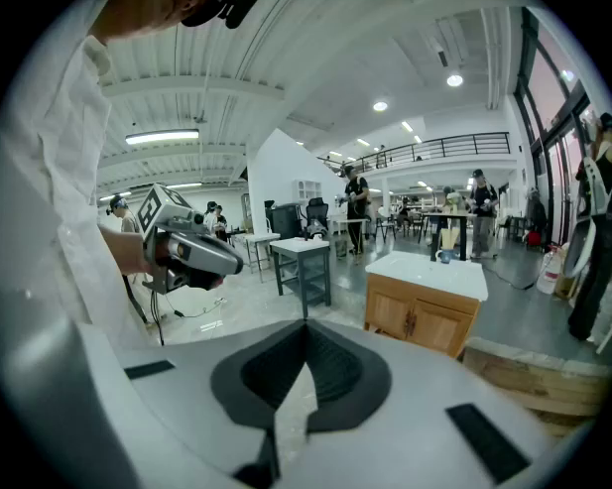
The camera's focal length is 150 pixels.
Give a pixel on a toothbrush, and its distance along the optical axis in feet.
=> not in this picture
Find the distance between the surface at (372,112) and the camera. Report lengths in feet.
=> 15.4 ft
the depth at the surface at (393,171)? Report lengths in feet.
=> 17.4 ft
